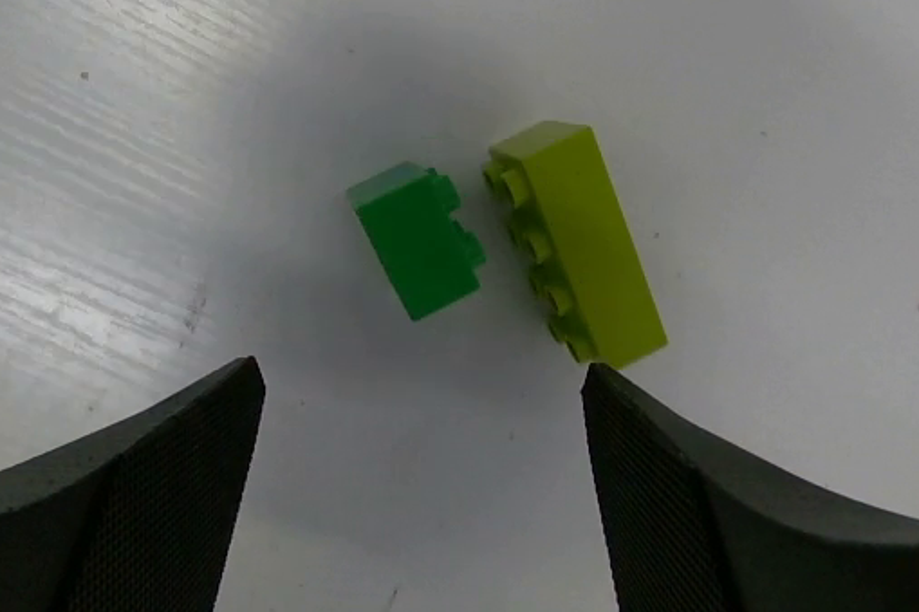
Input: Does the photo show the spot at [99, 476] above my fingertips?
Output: no
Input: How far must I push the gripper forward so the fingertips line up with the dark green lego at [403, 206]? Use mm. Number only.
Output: 40
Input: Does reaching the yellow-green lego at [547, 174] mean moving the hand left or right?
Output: right
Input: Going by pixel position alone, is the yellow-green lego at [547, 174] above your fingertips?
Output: yes
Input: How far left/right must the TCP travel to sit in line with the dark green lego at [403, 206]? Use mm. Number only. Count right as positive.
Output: -5
